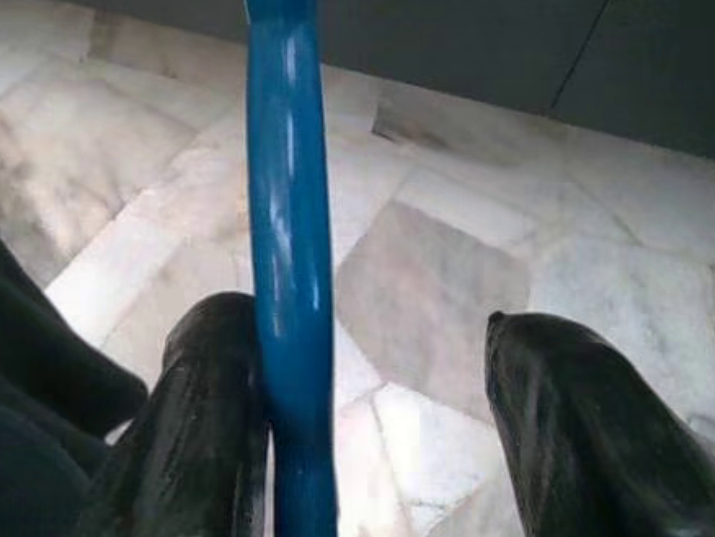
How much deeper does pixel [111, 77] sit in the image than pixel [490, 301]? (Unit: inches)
5.8
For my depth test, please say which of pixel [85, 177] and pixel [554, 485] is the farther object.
pixel [85, 177]
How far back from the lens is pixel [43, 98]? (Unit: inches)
41.3
